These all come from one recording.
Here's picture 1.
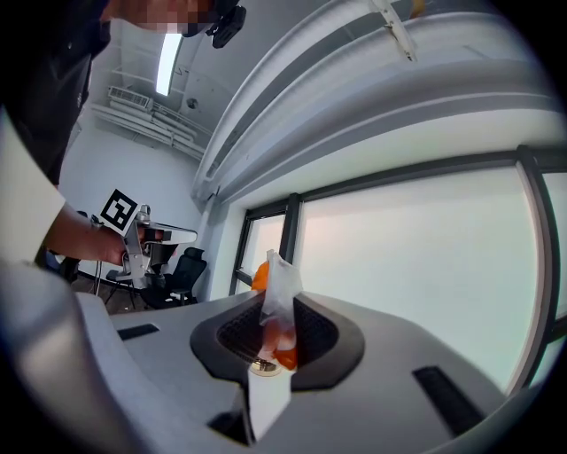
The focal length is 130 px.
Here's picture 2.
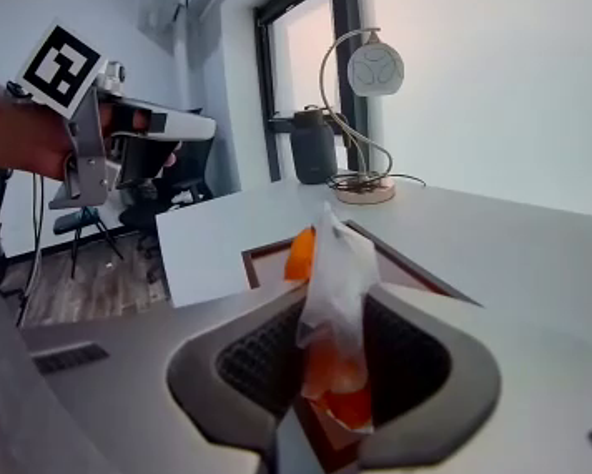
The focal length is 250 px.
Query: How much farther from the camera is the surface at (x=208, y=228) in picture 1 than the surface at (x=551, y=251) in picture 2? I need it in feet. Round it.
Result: 6 ft.
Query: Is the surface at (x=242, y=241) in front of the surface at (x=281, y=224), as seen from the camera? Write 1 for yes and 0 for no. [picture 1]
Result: 0
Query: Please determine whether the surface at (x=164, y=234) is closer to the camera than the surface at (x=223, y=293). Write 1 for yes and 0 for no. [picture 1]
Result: 1
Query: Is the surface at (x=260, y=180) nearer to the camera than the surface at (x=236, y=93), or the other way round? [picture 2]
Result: The surface at (x=236, y=93).
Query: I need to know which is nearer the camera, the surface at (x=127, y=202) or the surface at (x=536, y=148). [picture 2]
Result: The surface at (x=536, y=148).
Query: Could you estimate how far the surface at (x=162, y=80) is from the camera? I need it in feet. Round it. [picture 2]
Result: 7 ft.
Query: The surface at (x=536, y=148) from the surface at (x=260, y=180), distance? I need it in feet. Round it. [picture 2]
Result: 6 ft.
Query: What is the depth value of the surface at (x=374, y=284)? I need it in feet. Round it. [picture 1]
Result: 2 ft.
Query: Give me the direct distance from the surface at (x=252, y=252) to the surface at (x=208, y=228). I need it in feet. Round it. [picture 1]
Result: 4 ft.
